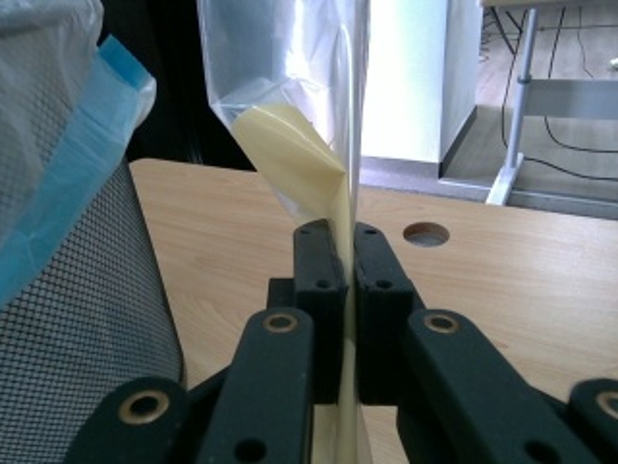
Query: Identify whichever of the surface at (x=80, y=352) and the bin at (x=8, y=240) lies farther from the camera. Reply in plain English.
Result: The farther one is the surface at (x=80, y=352).
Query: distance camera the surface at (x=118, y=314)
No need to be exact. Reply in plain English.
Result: Somewhere near 0.25 m.
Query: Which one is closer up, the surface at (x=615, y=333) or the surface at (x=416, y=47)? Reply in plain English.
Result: Looks like the surface at (x=615, y=333).
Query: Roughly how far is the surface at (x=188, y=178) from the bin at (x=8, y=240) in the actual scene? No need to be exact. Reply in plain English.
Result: Somewhere around 0.53 m.
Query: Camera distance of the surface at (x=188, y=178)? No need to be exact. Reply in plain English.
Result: Looks like 0.68 m.
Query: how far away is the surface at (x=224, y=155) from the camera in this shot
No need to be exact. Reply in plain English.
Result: Somewhere near 1.82 m.
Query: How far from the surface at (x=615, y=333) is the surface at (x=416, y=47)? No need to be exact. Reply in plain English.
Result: Roughly 1.51 m in a straight line.
